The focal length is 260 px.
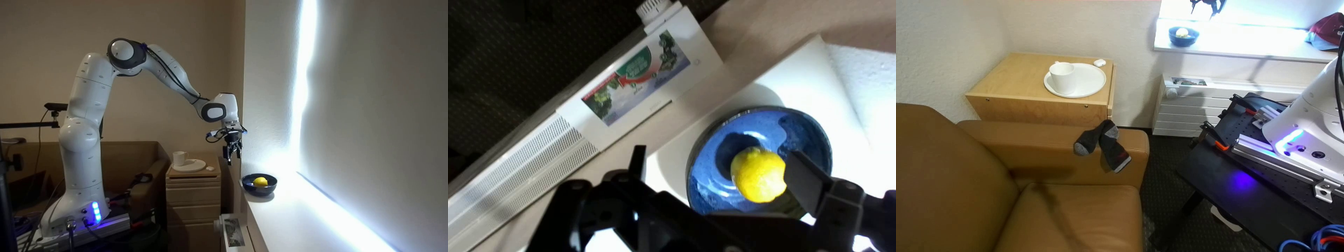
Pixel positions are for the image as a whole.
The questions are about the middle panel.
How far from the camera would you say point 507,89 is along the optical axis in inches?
37.57

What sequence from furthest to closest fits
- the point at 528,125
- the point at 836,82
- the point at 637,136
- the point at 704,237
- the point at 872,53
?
the point at 528,125 > the point at 637,136 > the point at 836,82 > the point at 872,53 > the point at 704,237

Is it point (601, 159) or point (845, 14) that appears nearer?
point (845, 14)

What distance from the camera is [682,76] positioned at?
1.574 feet

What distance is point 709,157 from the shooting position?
0.35m

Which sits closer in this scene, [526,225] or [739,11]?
[526,225]

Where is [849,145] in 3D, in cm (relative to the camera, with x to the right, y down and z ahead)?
(26.5, 2.7, 38.6)

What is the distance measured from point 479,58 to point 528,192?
64.0 centimetres

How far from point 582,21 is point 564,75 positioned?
209mm

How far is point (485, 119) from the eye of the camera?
0.99 meters

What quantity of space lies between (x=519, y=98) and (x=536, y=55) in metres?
0.18

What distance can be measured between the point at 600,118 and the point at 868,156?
0.46 metres

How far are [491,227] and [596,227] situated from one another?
0.62 meters

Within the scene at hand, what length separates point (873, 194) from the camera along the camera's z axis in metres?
0.43

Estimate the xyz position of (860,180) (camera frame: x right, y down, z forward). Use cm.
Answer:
(30.3, 8.5, 41.4)

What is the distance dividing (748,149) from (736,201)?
98 millimetres

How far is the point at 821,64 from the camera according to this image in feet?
1.09

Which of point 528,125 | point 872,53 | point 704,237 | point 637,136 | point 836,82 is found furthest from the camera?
point 528,125

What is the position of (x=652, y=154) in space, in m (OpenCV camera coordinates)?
(-0.027, 0.037, 0.347)

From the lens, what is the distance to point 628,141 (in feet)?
1.59

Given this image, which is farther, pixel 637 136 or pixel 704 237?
pixel 637 136

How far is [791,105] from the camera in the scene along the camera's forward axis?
1.146 feet

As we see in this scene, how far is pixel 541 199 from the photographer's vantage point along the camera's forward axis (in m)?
0.56
